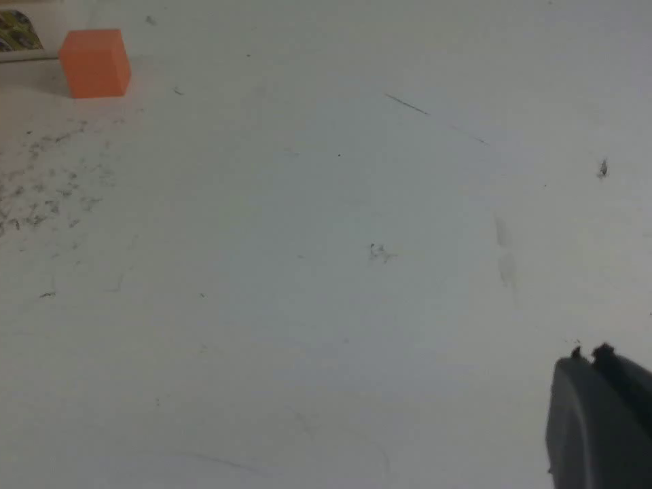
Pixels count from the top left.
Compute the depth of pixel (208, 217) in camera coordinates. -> 34.4 centimetres or so.
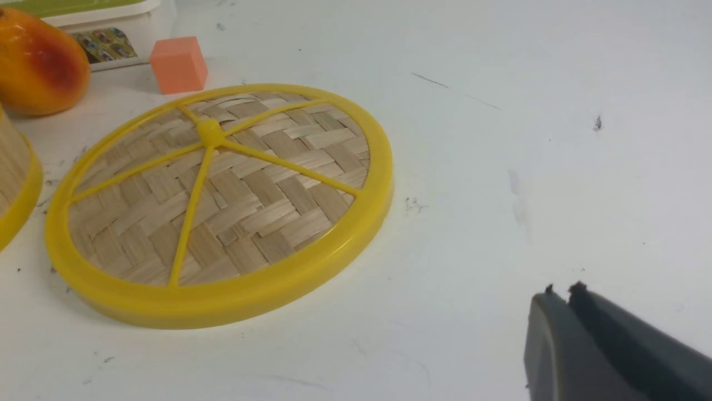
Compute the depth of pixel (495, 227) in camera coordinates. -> 30.1 centimetres or so.
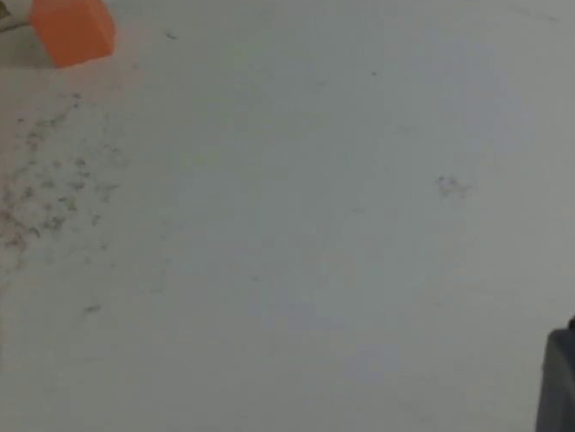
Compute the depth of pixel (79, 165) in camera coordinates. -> 39.5 centimetres or so.
